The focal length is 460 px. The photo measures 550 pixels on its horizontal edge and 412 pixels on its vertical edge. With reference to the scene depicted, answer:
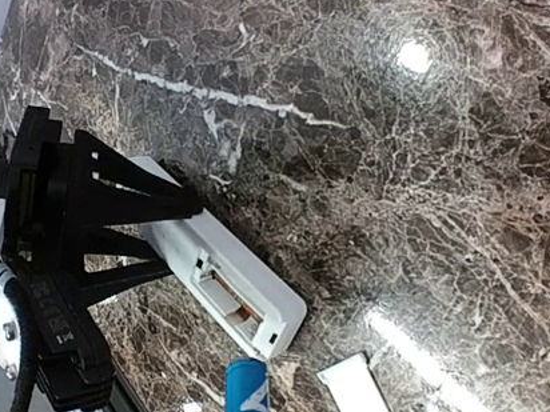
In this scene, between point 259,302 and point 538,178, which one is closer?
point 538,178

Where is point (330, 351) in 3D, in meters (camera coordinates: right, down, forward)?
(0.027, 0.068, 0.208)

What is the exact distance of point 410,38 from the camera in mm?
182

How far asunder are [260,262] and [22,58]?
1.373 feet

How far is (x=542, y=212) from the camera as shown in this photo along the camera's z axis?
150mm

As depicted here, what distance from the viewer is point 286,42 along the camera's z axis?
0.223 meters

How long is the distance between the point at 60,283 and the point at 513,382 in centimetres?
17.9

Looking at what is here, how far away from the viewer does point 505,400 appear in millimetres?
155

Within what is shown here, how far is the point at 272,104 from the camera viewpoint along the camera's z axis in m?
0.228

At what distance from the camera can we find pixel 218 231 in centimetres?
23.4

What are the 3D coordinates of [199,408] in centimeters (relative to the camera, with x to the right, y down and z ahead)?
(-4.7, 12.7, 26.5)

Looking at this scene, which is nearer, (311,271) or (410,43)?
(410,43)

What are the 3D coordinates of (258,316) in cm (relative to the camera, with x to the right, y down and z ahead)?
(-0.8, 5.3, 21.7)

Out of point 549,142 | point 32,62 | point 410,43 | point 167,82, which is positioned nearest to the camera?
point 549,142

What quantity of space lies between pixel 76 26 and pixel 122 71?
0.105 m

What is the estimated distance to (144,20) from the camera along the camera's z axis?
0.982 ft

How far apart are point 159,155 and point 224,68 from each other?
7.4cm

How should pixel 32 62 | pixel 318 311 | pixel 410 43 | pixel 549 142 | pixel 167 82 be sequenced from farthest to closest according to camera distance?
pixel 32 62
pixel 167 82
pixel 318 311
pixel 410 43
pixel 549 142

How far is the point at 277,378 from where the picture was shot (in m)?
0.227

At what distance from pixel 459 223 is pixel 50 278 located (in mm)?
160

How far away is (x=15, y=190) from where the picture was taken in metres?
0.171

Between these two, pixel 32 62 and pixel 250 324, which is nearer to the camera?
pixel 250 324

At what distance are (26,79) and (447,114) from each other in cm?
44.7
